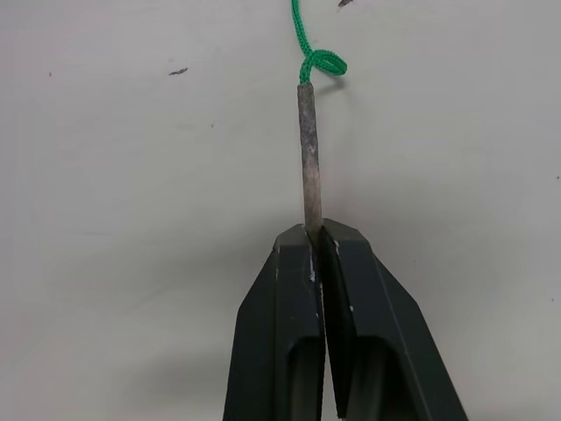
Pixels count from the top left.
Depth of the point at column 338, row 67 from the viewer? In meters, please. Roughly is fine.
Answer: 0.11 meters
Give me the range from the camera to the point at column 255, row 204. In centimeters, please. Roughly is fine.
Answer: 10 centimeters
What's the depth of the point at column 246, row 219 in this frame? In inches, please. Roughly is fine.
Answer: 4 inches
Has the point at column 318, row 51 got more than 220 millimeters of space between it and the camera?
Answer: no
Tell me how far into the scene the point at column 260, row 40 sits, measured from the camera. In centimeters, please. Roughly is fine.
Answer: 11 centimeters
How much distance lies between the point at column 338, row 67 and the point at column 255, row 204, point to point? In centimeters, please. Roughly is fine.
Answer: 5 centimeters
